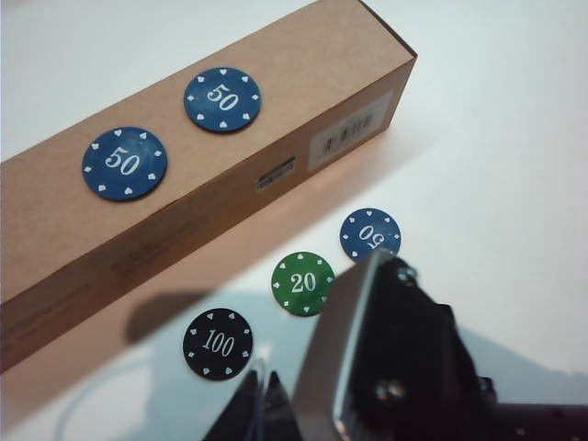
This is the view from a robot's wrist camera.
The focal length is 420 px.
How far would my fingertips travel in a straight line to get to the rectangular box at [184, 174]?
5.2 inches.
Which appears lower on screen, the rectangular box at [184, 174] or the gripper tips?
The gripper tips.
